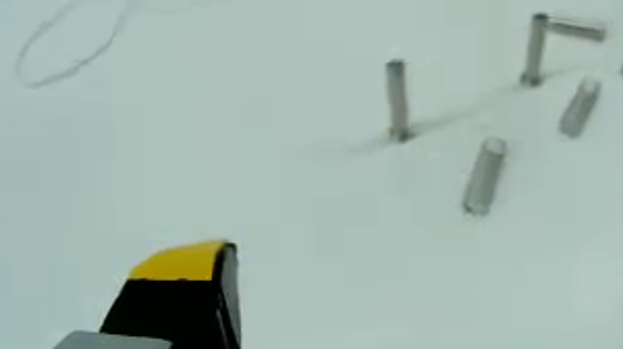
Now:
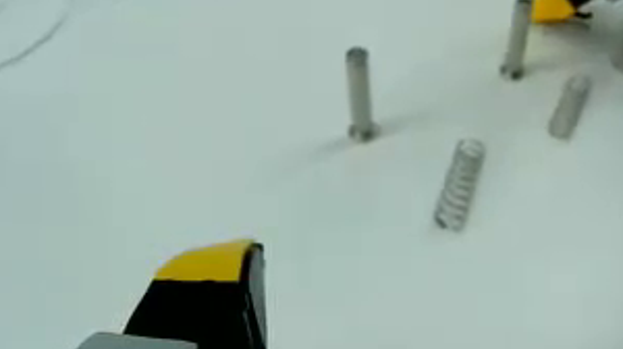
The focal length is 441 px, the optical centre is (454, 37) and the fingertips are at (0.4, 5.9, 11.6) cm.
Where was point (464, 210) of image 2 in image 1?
[490, 201]
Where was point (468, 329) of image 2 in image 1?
[493, 301]
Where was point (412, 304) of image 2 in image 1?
[444, 280]
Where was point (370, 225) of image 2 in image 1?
[407, 213]
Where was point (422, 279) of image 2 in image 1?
[453, 259]
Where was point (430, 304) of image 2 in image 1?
[460, 280]
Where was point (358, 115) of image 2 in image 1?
[396, 119]
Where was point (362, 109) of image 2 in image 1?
[400, 113]
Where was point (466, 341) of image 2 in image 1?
[491, 312]
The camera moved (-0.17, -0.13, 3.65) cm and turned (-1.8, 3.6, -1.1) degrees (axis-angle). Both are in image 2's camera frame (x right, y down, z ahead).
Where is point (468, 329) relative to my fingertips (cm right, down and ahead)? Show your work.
In image 1: (493, 301)
Lens distortion: too large to triangulate
Depth ≈ 15.8 cm
Right of the camera ≈ 0.6 cm
Down from the camera ≈ 12.4 cm
Offset = (right, down, depth) - fingertips = (0.6, 12.4, 15.8) - (0.4, 5.9, 11.6) = (0.2, 6.5, 4.2) cm
Is that point where the fingertips would close? no
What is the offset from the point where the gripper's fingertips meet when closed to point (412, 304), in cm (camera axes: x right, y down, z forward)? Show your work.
In image 1: (444, 280)
Lens distortion: too large to triangulate
Depth ≈ 16.6 cm
Right of the camera ≈ -1.9 cm
Down from the camera ≈ 11.6 cm
Offset = (right, down, depth) - fingertips = (-1.9, 11.6, 16.6) - (0.4, 5.9, 11.6) = (-2.3, 5.7, 5.0) cm
Is that point where the fingertips would close? no
